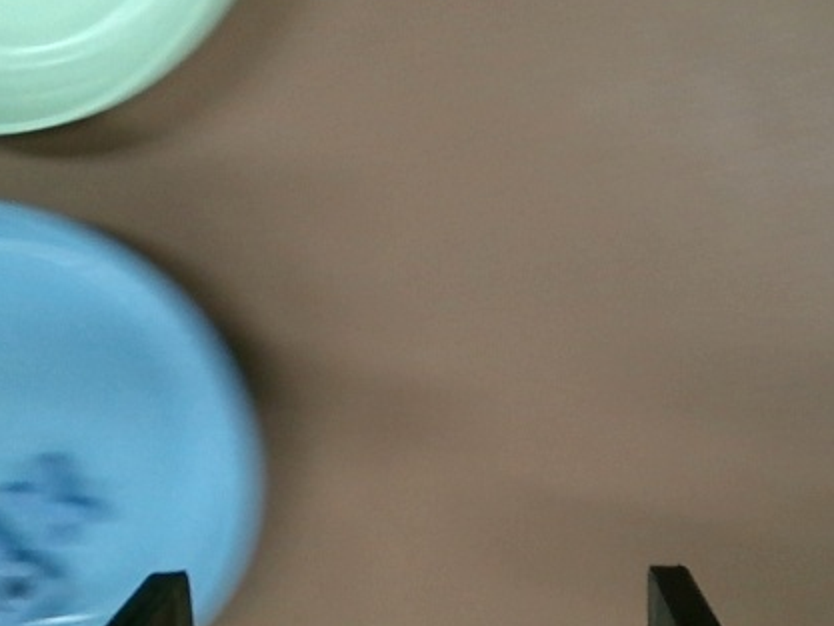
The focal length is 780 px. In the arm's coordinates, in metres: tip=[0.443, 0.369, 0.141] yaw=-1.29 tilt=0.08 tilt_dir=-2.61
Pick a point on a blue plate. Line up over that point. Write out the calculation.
Blue plate: at (45, 443)
Where the gripper would land: (435, 375)
Error right in the image ≈ -0.154 m
Error up in the image ≈ -0.023 m
Image right, in the arm's axes = (cos(yaw), sin(yaw)) = (cos(-1.29), sin(-1.29)) = (0.277, -0.961)
Image up, in the arm's axes = (-sin(yaw), cos(yaw)) = (0.961, 0.277)
Move = error right * image right + error up * image up = -0.154 * (0.277, -0.961) + (-0.023) * (0.961, 0.277) = (-0.065, 0.142) m
New position = tip + move = (0.443, 0.369) + (-0.065, 0.142) = (0.378, 0.511) m
Length of the move = sqrt((-0.065)^2 + 0.142^2) = 0.156 m
Lined up to begin with (within 0.02 m)? 0.156 >= 0.02, so no
